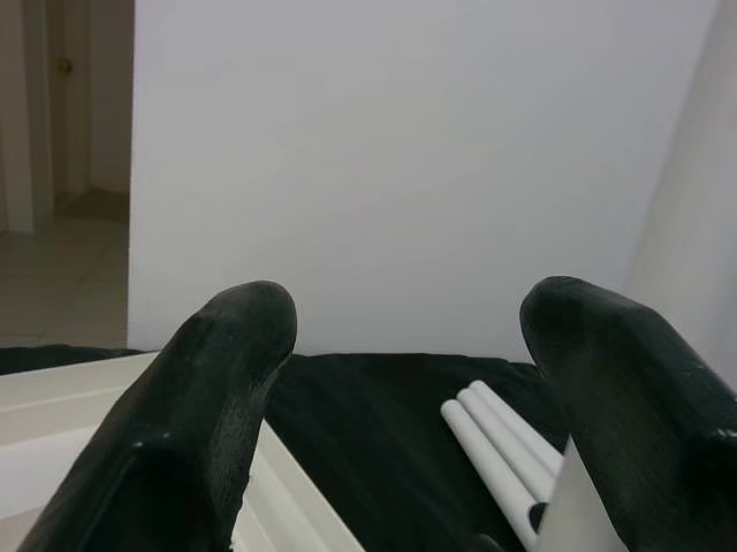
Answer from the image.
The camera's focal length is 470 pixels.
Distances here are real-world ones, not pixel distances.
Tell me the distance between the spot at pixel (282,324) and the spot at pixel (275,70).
439 mm.
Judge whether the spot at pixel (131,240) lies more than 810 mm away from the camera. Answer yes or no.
No.
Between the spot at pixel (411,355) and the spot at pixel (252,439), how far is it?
580 mm.
